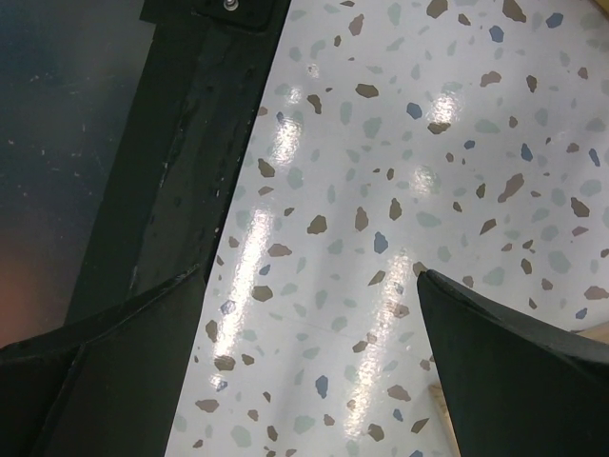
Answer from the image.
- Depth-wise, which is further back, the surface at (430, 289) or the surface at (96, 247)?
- Probably the surface at (96, 247).
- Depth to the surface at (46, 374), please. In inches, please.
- The surface at (46, 374) sits about 2.5 in away.
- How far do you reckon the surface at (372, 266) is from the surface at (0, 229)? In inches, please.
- My estimate is 13.5 in.
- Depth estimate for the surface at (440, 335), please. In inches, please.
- The camera is 4.9 in from the surface at (440, 335).
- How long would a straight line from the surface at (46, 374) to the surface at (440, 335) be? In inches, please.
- I'd say 4.3 in.
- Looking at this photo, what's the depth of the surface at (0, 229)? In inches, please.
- The surface at (0, 229) sits about 13.4 in away.
